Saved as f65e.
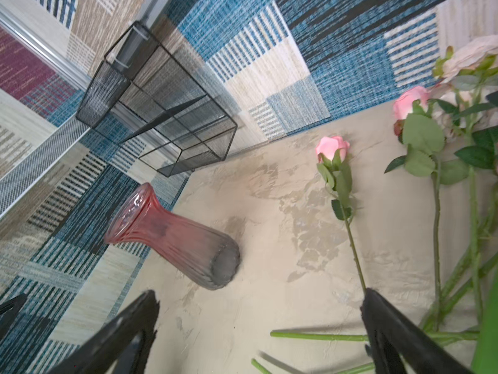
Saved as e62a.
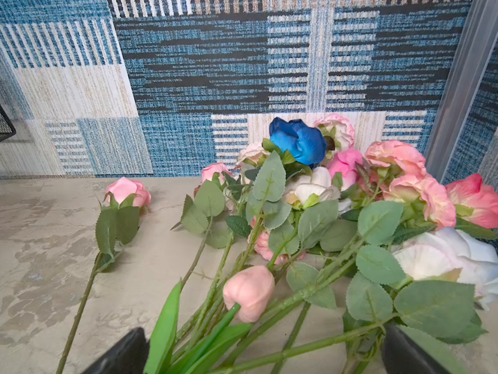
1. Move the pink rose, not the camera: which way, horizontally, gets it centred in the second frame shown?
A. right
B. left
B. left
